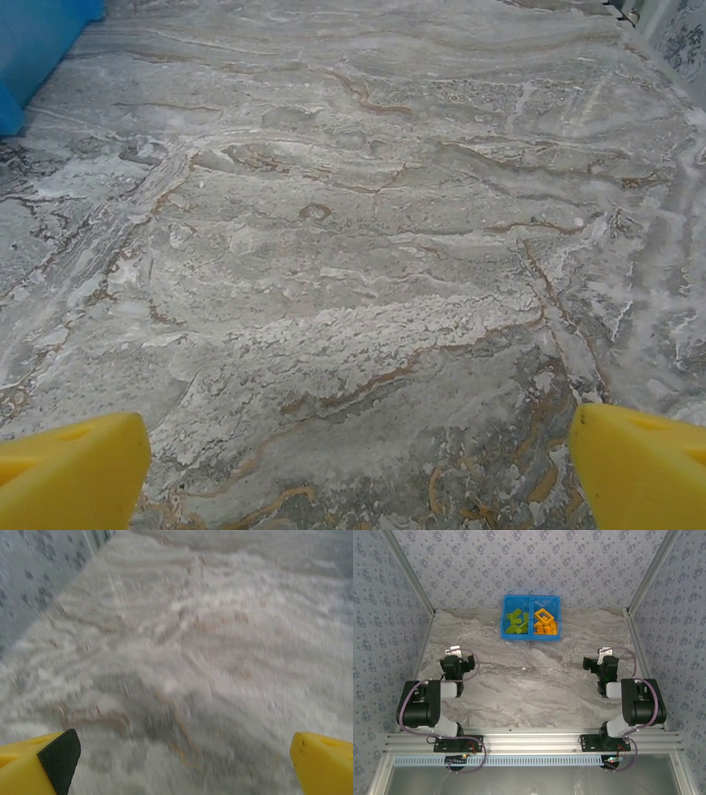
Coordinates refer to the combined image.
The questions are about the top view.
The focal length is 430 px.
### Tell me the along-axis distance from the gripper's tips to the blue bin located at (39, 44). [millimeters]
227 mm

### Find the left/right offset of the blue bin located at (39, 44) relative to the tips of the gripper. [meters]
Left 0.194 m

